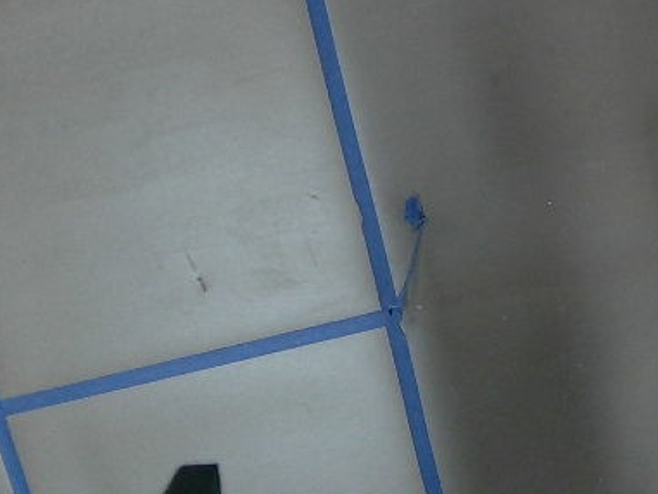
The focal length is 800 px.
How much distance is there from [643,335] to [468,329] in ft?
0.335

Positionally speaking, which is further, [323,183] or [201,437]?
[201,437]

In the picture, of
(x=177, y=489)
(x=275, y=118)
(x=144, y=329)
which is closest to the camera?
(x=177, y=489)

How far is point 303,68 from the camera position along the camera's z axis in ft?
1.454

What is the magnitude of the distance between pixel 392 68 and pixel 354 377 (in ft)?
0.594

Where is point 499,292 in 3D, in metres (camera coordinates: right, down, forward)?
(0.099, 0.027, 0.459)

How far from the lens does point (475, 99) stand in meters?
0.438

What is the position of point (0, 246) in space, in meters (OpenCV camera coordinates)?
(-0.187, -0.001, 0.481)

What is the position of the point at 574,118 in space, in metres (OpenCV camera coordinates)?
(0.137, -0.072, 0.435)

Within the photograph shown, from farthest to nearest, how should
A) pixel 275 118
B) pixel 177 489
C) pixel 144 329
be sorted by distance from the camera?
pixel 144 329 > pixel 275 118 > pixel 177 489

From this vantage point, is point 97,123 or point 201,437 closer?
point 97,123

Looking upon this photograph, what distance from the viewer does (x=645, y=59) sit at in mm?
424

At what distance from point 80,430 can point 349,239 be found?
198mm

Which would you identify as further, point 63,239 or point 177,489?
point 63,239

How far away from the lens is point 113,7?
17.57 inches

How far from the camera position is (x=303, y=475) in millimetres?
493

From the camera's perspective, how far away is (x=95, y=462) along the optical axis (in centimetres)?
50.3

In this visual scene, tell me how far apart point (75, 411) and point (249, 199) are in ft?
0.543

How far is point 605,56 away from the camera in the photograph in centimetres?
42.6

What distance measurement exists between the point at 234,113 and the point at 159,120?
0.137ft

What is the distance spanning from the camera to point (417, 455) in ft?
1.589

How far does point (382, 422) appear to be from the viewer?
48.2 cm

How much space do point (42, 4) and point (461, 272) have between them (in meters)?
0.277
